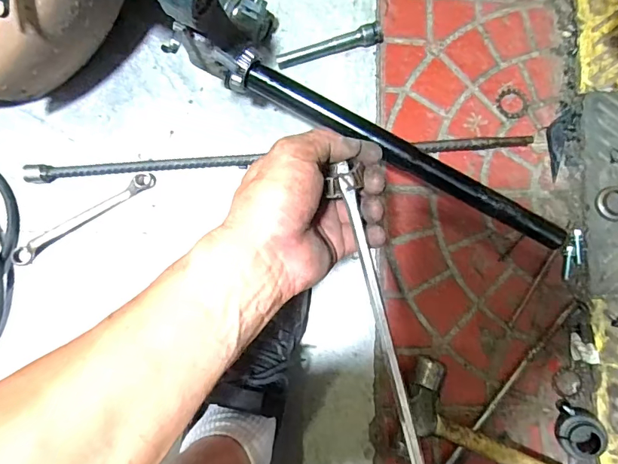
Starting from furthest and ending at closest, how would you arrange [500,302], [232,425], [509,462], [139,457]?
[500,302] > [509,462] > [232,425] > [139,457]

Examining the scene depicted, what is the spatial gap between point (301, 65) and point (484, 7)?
24.3 centimetres

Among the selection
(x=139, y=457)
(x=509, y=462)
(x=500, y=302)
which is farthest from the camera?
(x=500, y=302)

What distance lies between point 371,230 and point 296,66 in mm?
302

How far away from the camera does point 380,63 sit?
0.53 metres

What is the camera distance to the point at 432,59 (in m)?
0.53

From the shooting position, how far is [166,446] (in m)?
0.24

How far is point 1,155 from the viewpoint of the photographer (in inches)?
20.75

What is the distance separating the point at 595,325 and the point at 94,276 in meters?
0.59

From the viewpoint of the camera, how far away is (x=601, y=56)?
530 millimetres

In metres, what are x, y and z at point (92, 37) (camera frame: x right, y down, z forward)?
(-0.234, -0.210, 0.472)

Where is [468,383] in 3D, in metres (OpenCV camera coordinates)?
(0.180, 0.171, 0.494)

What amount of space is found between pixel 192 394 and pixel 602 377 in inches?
18.82

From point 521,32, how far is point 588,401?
0.45 meters

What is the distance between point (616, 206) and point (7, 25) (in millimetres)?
659

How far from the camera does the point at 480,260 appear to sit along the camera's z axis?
1.680 feet

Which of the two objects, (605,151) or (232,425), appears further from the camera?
(605,151)

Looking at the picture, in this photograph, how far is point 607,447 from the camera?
48.4cm

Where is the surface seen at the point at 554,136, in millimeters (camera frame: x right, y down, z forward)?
(299, -116, 532)

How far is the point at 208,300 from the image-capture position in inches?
9.81

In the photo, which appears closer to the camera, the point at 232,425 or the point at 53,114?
the point at 232,425

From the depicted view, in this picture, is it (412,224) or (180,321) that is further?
(412,224)

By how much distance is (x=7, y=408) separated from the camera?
0.21 m
